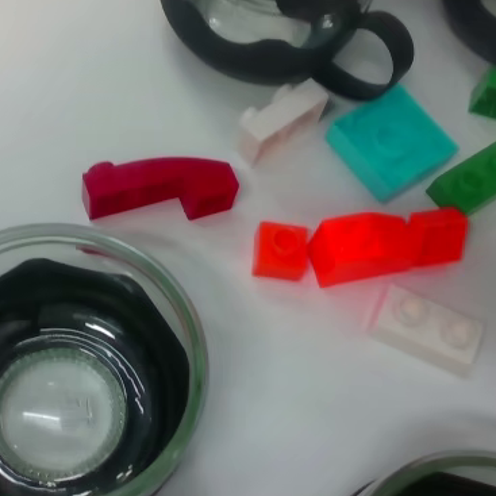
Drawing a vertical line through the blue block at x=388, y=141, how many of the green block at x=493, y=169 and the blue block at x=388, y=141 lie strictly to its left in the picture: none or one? None.
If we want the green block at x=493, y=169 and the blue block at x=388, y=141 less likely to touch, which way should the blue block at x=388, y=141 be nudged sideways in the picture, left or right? Left.
